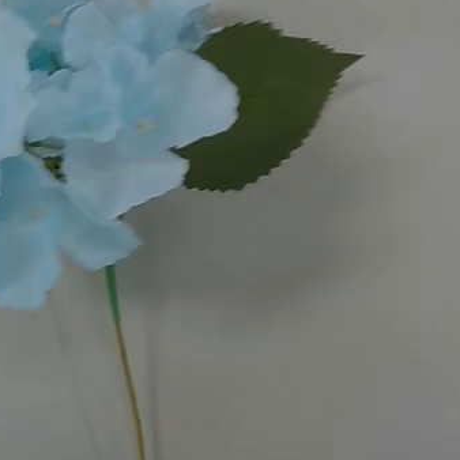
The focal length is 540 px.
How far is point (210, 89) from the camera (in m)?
0.172
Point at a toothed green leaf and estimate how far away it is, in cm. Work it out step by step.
Position in the image: (260, 102)
Edge pixels: (231, 189), (286, 35)
Apparent size = √((286 - 231)² + (189 - 35)²) = 164 px
Real size ≈ 7.3 cm
Distance from the camera = focal length × real size / apparent size = 540 × 7.3 / 164 = 24.0 cm
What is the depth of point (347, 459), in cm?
25.5
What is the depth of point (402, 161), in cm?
23.4
